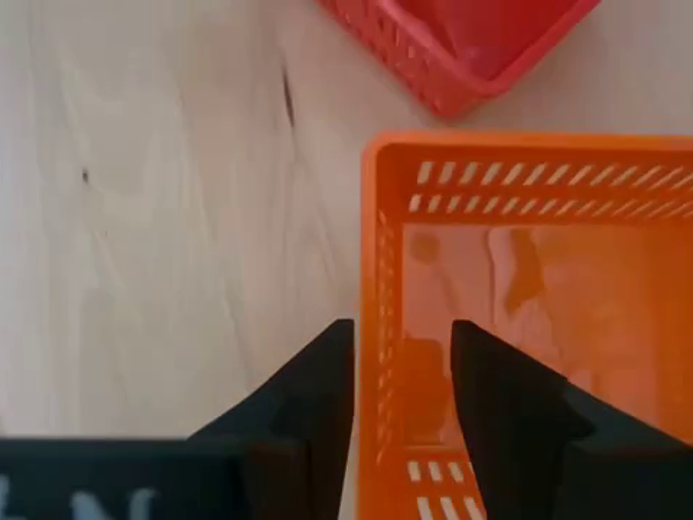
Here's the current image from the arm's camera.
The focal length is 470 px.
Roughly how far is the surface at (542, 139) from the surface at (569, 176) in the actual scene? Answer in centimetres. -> 2.3
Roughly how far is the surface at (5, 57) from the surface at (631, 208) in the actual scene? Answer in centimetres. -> 25.1
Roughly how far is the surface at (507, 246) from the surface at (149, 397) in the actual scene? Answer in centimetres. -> 14.0
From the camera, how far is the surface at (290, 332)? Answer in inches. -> 6.7
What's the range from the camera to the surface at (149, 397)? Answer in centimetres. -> 16.6
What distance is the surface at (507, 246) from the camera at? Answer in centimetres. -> 17.3
